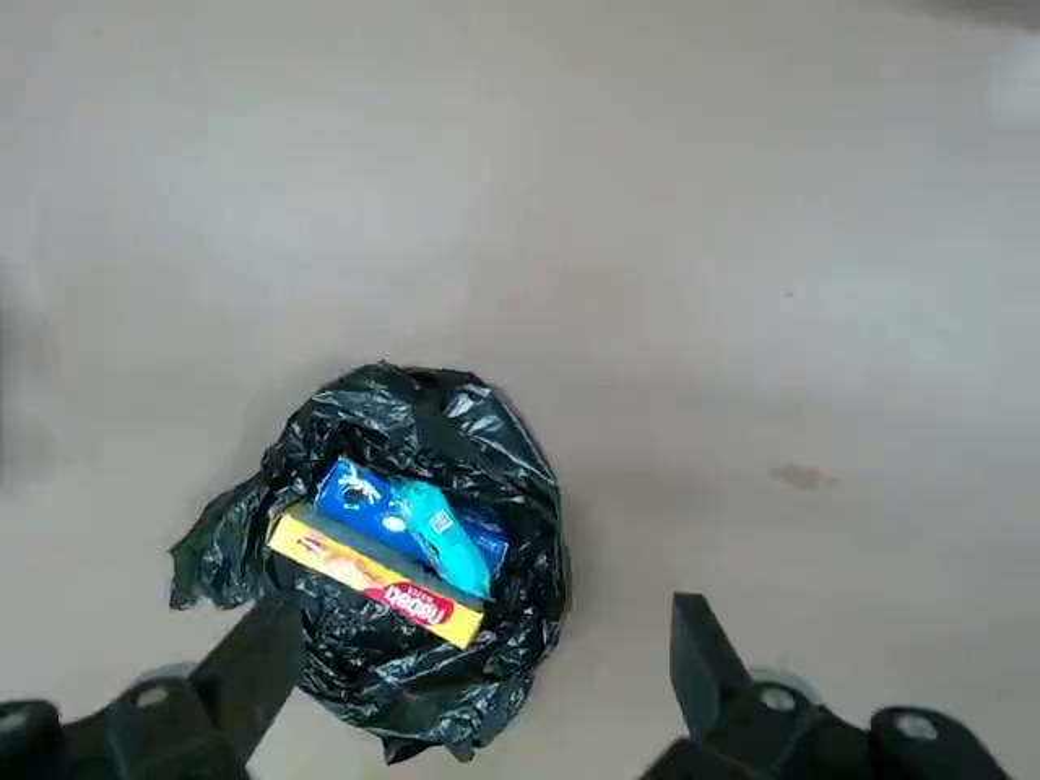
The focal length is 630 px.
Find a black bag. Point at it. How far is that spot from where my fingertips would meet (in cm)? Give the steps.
Where the fingertips would meet: pixel (489, 603), depth ≈ 15.6 cm
Black bag: pixel (439, 426), depth ≈ 54.0 cm
Ahead = object depth - fingertip depth = 54.0 - 15.6 = 38.4 cm
Right of the fingertips ≈ -6.3 cm
Down from the fingertips ≈ -2.7 cm
Total distance = sqrt(ahead^2 + right^2 + down^2) = sqrt(38.4^2 + (-6.3)^2 + (-2.7)^2) = 39.0 cm
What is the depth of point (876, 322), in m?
0.619
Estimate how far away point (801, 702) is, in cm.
9.7
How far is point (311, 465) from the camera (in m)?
0.603
